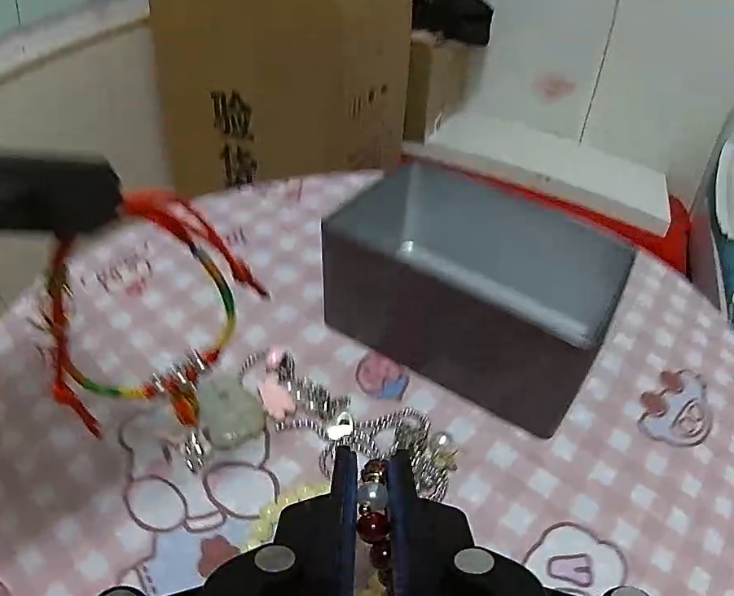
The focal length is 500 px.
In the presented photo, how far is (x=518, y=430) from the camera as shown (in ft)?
0.766

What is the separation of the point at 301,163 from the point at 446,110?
55.8 cm

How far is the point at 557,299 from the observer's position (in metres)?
0.289

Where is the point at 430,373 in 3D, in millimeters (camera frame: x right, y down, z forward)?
(32, 38, 251)

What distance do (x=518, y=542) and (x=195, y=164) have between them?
40.94 inches

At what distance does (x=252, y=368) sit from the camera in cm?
25.7

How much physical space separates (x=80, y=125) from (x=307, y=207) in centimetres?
74.8

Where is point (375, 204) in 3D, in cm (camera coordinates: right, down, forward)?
(0.5, -5.3, 28.1)

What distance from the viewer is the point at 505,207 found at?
0.910 ft

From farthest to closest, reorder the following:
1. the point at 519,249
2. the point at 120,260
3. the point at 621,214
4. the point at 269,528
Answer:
1. the point at 621,214
2. the point at 120,260
3. the point at 519,249
4. the point at 269,528

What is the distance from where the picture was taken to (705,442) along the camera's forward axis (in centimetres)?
22.7

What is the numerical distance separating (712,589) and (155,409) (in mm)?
288

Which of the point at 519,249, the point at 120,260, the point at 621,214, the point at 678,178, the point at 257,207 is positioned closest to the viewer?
the point at 519,249

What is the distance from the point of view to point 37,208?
0.098 meters

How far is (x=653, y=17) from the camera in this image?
0.988 meters

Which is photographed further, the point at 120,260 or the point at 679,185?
the point at 679,185

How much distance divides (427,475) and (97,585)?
6.05 inches

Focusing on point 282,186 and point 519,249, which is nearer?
point 519,249

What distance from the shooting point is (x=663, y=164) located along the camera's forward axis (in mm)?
1212

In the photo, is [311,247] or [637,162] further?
[637,162]

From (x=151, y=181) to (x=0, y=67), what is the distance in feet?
1.527

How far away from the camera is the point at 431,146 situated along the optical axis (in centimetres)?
120.0

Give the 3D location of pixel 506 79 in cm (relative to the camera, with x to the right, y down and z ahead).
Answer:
(39.1, -62.6, 129.9)
